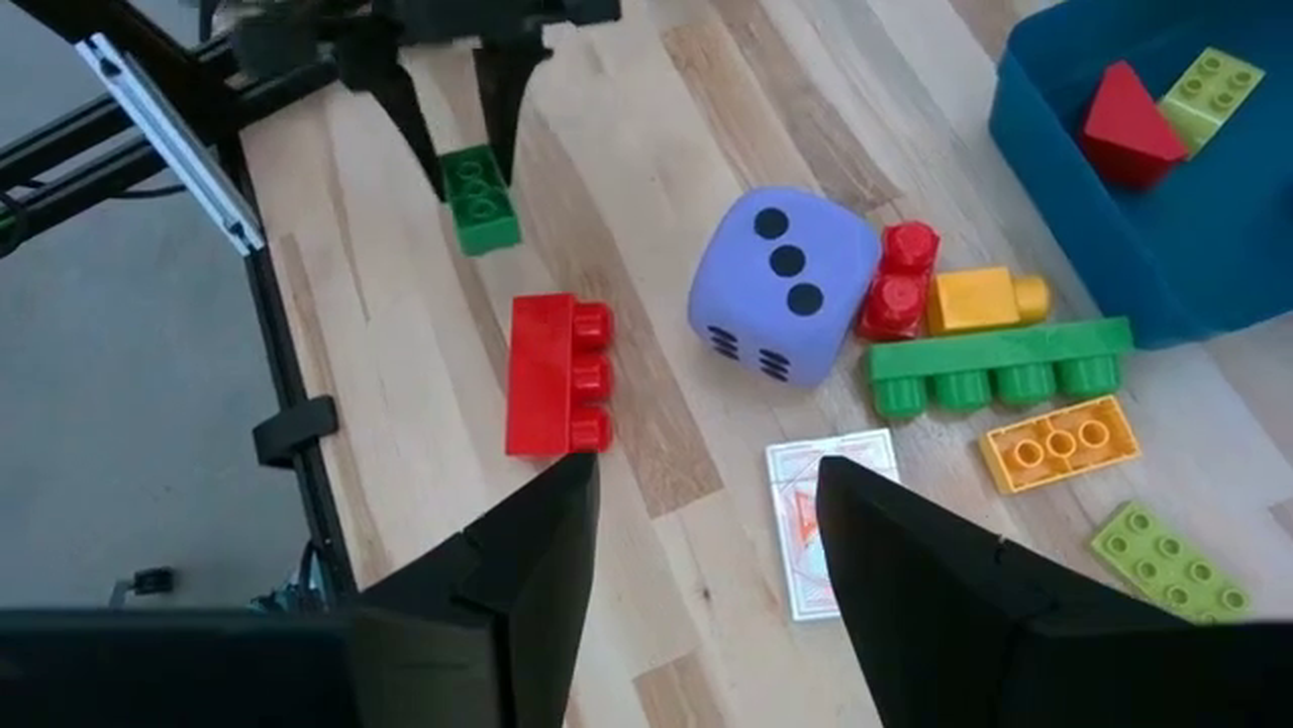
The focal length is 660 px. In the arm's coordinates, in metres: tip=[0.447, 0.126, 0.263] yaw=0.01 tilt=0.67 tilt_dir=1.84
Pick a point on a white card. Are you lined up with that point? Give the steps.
White card: at (799, 524)
Going straight down, the gripper lands at: (765, 536)
Error right in the image ≈ 0.018 m
Error up in the image ≈ 0.006 m
Image right, in the arm's axes = (cos(yaw), sin(yaw)) = (cos(0.01), sin(0.01)) = (1.000, 0.010)
Image up, in the arm's axes = (-sin(yaw), cos(yaw)) = (-0.010, 1.000)
Move = error right × image right + error up × image up = 0.018 × (1.000, 0.010) + 0.006 × (-0.010, 1.000) = (0.018, 0.006) m
Goal = tip + move = (0.447, 0.126) + (0.018, 0.006) = (0.465, 0.132) m
Length of the move = √(0.018² + 0.006²) = 0.019 m
Lined up (within 0.02 m)? 0.019 < 0.02, so yes
